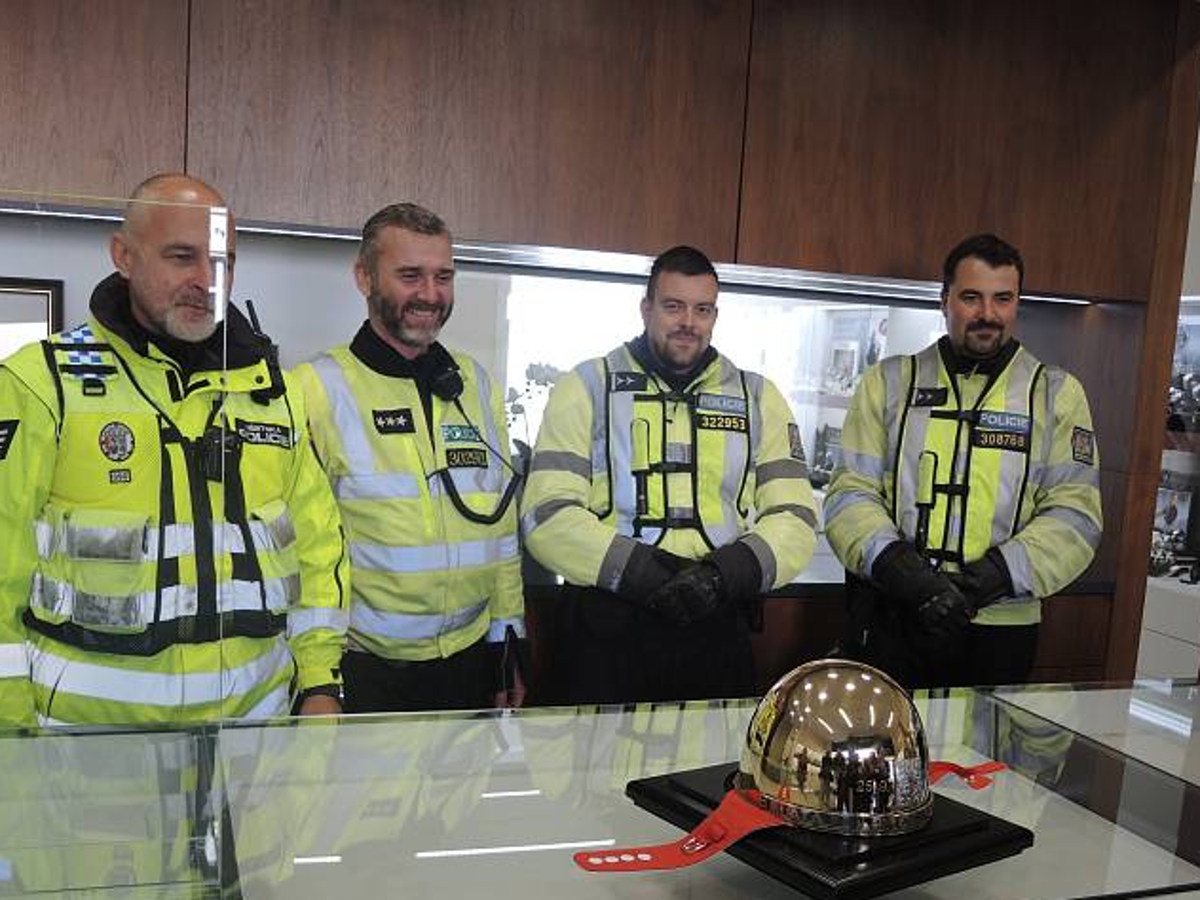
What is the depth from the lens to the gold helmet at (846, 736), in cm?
123.1
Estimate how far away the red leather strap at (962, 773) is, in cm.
154.2
